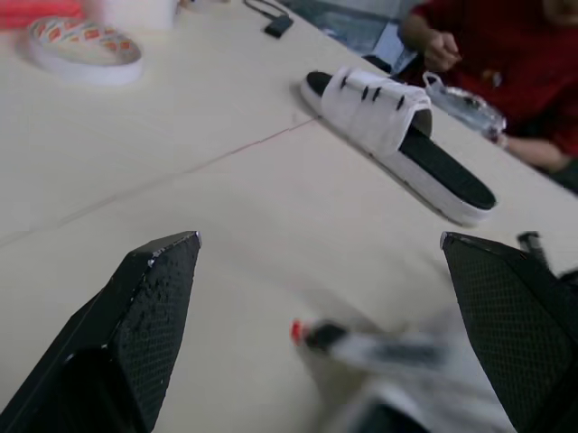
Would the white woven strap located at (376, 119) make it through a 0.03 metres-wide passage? no
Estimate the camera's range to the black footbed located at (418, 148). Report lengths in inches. 14.6 inches
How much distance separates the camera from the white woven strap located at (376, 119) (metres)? 0.360 metres
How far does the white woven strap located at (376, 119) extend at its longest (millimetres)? 132 millimetres
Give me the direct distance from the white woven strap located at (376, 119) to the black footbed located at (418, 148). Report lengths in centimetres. 5.6 centimetres
